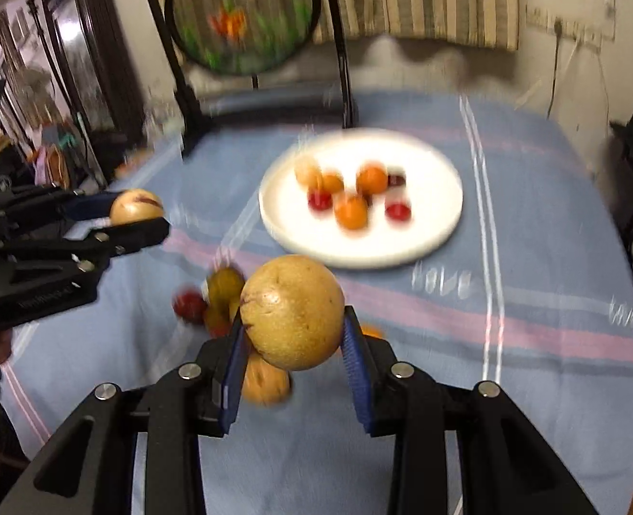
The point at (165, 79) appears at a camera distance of 122.9 cm.
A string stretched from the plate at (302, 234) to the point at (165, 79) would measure 150.6 cm.
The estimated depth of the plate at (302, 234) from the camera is 35.1 cm.
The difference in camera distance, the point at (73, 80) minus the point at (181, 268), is 73.5 cm.
